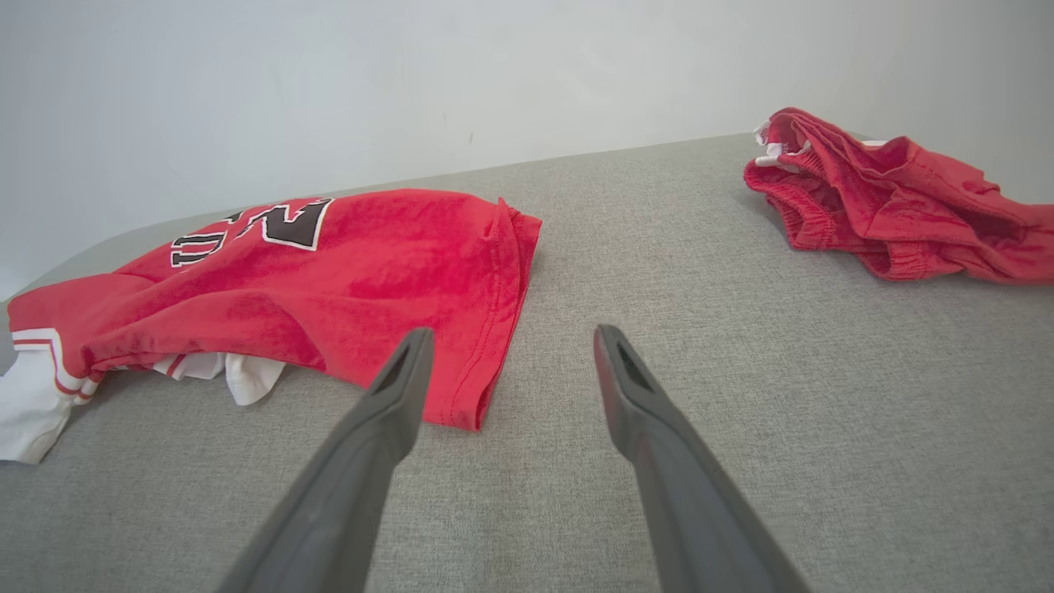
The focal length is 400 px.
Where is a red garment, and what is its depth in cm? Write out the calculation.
Location: (887, 203)
Opposite edges: (881, 277), (925, 150)
Apparent size = sqrt((925 - 881)^2 + (277 - 150)^2) = 134 px
Real size: about 6.6 cm
Distance from the camera = focal length * real size / apparent size = 400 * 6.6 / 134 = 19.7 cm
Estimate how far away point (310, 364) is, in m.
0.22
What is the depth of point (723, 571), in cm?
5.5
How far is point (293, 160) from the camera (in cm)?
64.7
